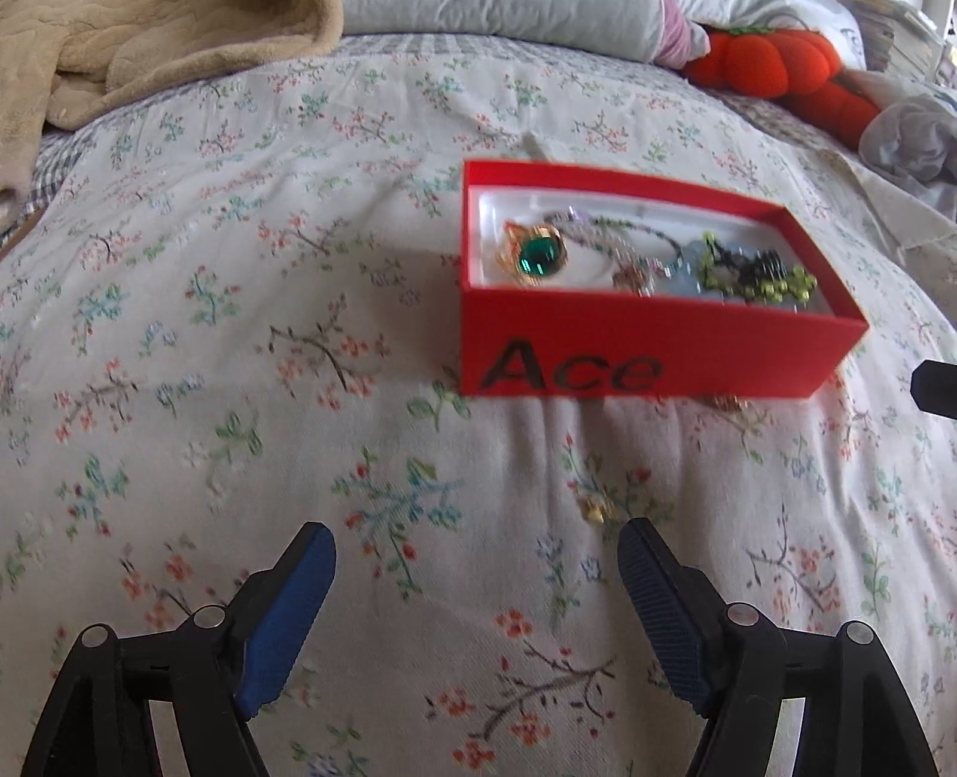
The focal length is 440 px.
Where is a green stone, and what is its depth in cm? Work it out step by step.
Location: (539, 254)
Opposite edges: (518, 257), (560, 257)
Size in pixels = 560 - 518 = 42 px
Actual size ≈ 1.6 cm
Depth = focal length * actual size / size in pixels = 440 * 1.6 / 42 = 16.8 cm
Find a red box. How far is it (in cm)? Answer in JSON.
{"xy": [526, 341], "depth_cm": 14.8}
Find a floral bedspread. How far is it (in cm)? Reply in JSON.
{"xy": [231, 306], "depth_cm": 19.2}
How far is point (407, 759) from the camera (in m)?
0.095
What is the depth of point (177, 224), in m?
0.229
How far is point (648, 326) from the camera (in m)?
0.141
